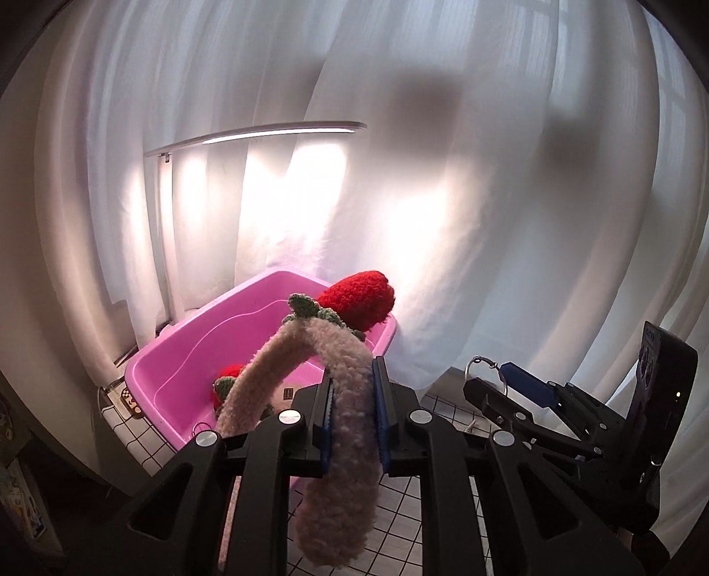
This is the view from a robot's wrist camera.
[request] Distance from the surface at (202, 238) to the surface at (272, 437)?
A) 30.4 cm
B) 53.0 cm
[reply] B
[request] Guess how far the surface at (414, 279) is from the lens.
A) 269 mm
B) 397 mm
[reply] B
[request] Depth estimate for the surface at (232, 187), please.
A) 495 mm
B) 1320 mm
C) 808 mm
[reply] A
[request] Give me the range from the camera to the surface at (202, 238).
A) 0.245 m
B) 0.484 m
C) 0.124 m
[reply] B
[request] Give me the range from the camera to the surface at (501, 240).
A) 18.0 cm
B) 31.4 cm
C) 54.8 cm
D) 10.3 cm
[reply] B
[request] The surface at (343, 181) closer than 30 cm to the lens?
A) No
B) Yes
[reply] A
